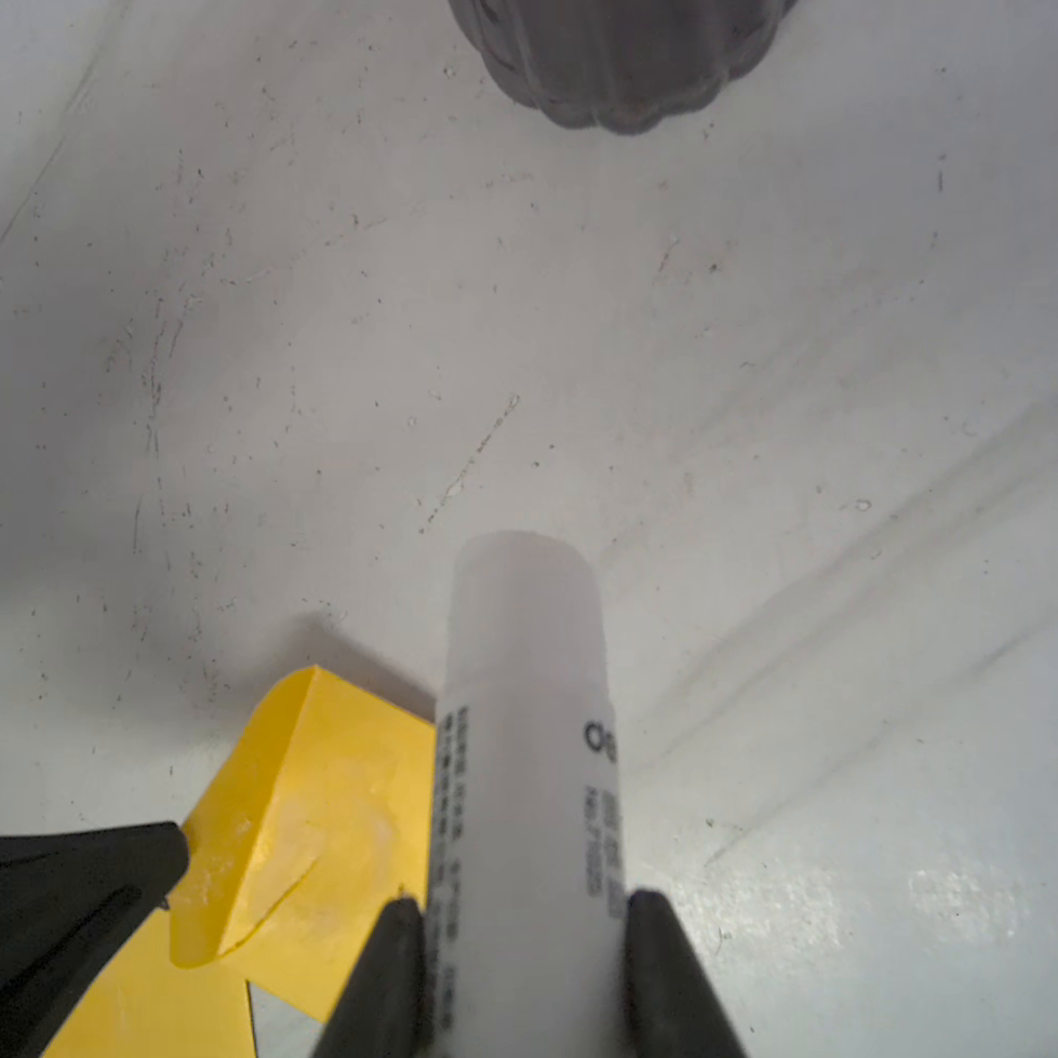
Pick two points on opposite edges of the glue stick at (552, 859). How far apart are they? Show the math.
True span ~ 2.3 cm
Edge pixels: (430, 859), (621, 859)
Span in the image = 621 - 430 = 191 px
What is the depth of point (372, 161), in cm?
25.0
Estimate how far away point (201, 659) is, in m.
0.278
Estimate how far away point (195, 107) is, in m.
0.272
